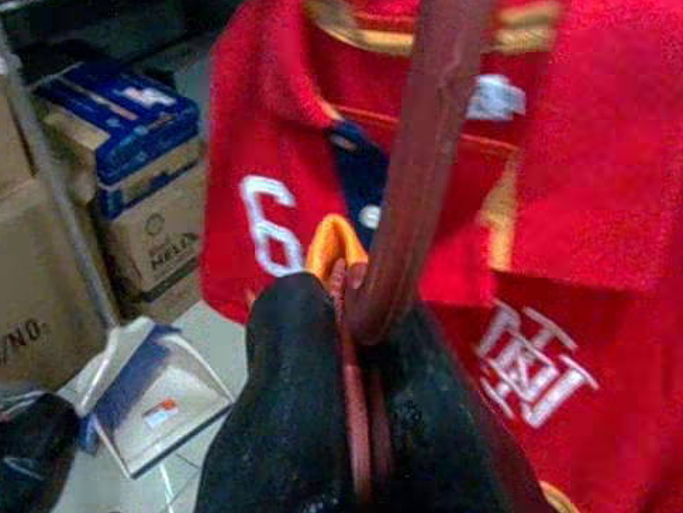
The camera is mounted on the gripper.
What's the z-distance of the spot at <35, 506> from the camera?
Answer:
0.840 m
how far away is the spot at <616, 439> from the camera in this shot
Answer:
0.277 m
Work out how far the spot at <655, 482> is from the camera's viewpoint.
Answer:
0.273 m
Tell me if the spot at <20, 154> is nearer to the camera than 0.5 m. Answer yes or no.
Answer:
no
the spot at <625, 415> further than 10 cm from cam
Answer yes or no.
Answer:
yes
